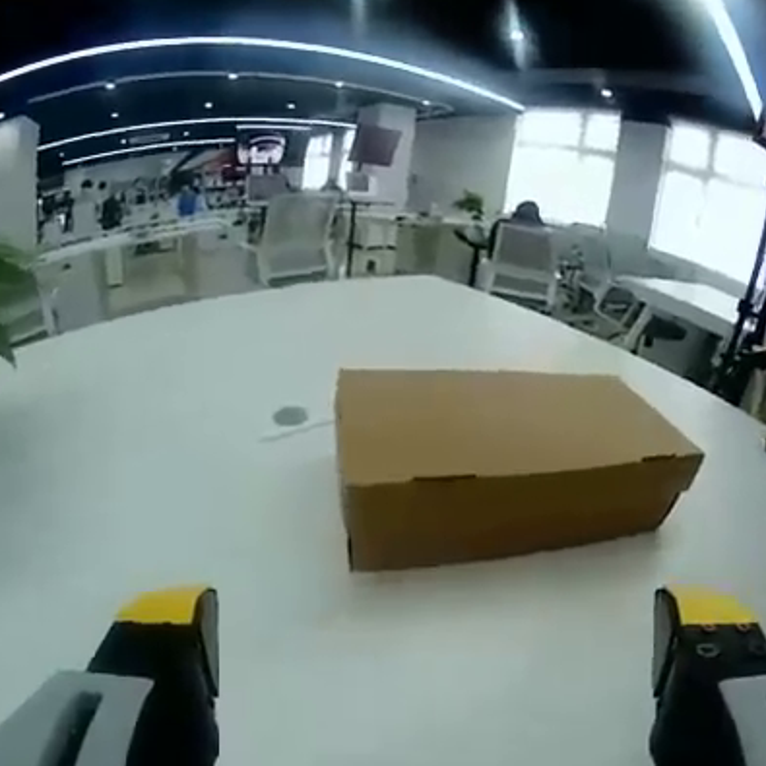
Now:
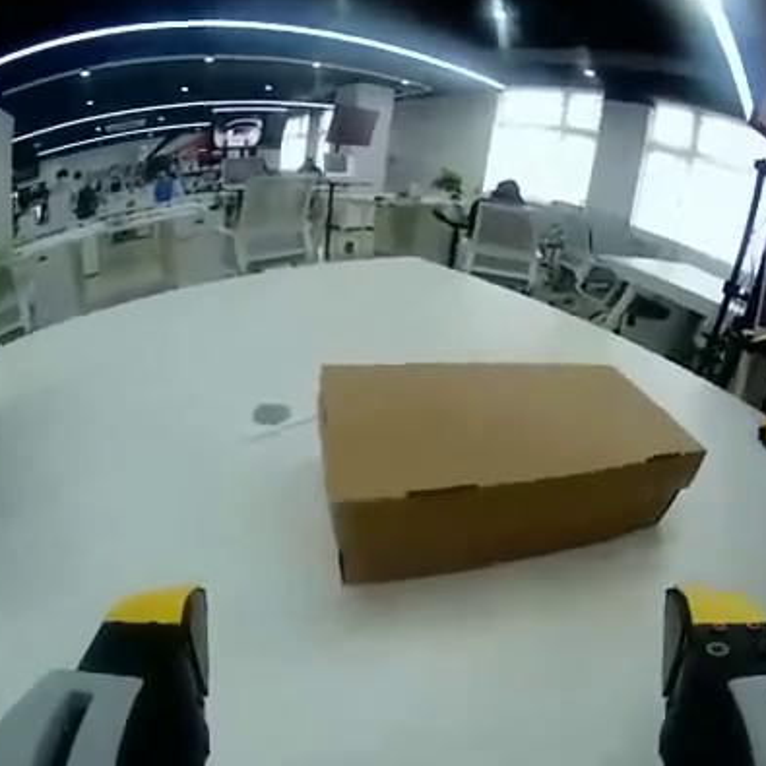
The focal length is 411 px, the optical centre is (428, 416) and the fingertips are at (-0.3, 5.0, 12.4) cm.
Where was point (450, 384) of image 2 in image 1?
[462, 389]
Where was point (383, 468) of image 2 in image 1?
[391, 458]
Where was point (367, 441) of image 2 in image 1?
[382, 436]
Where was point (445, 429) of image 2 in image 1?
[452, 427]
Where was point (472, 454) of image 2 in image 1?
[478, 449]
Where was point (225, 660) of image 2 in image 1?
[234, 643]
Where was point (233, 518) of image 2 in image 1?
[250, 511]
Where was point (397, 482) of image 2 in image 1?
[404, 470]
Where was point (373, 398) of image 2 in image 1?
[388, 399]
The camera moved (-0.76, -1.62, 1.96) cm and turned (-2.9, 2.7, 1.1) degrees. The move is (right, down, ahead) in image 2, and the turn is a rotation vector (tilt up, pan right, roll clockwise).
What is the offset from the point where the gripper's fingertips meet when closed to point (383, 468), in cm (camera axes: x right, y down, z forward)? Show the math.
Match in image 1: (391, 458)
Lens distortion: small
Corrected for the turn = (391, 458) rotated by (2.9, -2.7, -1.1) degrees = (372, 438)
Disparity in y = 438 - 468 = -30 px
Pixels from centre = 438 - 416 = 22 px
Depth = (focal length · move down - pixels from centre · move ahead) / disparity = (411 · (-1.62) - 22 · 1.96) / (-30) = (-665.82 - 43.12) / (-30) = -708.94 / (-30) = 23.6 cm
Right of the camera = (x - centre x) · depth / focal length = (383 - 428) · 23.6 / 411 = -2.6 cm
Down from the camera = (y - centre y) · depth / focal length = (468 - 416) · 23.6 / 411 = 3.0 cm
From the fingertips = (right, down, depth) - fingertips = (-2.6, 3.0, 23.6) - (-0.3, 5.0, 12.4) = (-2.3, -2.0, 11.2) cm
If I closed now, would that point be between the fingertips? no
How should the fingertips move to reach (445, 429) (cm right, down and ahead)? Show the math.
Match in image 1: (452, 427)
Lens distortion: small
Corrected for the turn = (452, 427) rotated by (2.9, -2.7, -1.1) degrees = (433, 406)
Disparity in y = 406 - 429 = -23 px
Pixels from centre = 406 - 416 = -10 px
Depth = (focal length · move down - pixels from centre · move ahead) / disparity = (411 · (-1.62) - (-10) · 1.96) / (-23) = (-665.82 - (-19.6)) / (-23) = -646.22 / (-23) = 28.1 cm
Right of the camera = (x - centre x) · depth / focal length = (445 - 428) · 28.1 / 411 = 1.2 cm
Down from the camera = (y - centre y) · depth / focal length = (429 - 416) · 28.1 / 411 = 0.9 cm
From the fingertips = (right, down, depth) - fingertips = (1.2, 0.9, 28.1) - (-0.3, 5.0, 12.4) = (1.5, -4.1, 15.7) cm
If I closed now, would that point be between the fingertips? no
